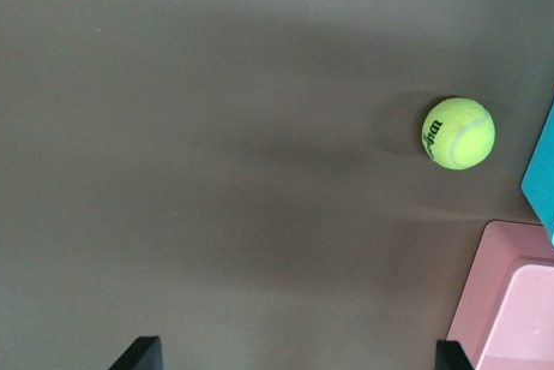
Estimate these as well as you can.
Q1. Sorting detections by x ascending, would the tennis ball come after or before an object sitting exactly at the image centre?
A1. after

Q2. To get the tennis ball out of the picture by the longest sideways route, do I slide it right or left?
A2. left

